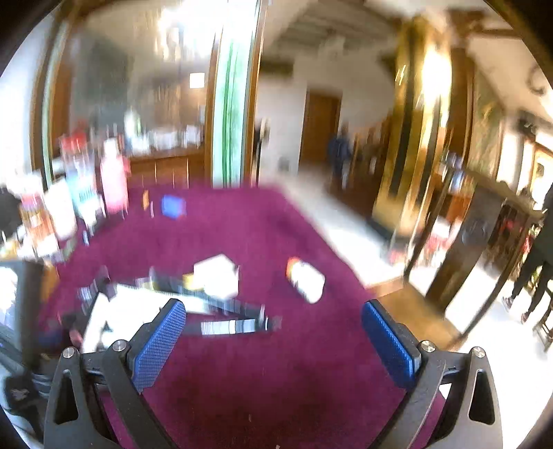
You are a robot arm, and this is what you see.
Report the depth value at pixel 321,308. Looks like 26.8 centimeters.
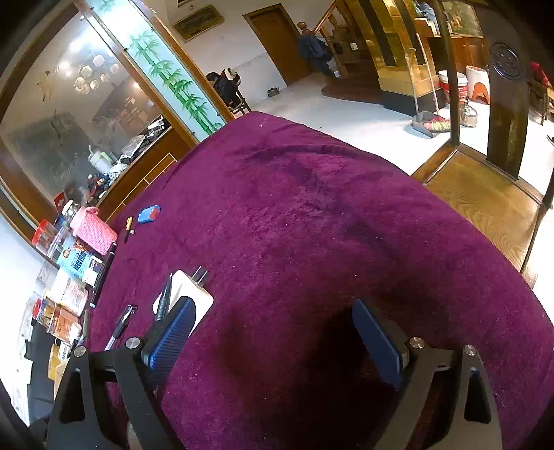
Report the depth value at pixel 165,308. Looks like 15.7 centimeters.
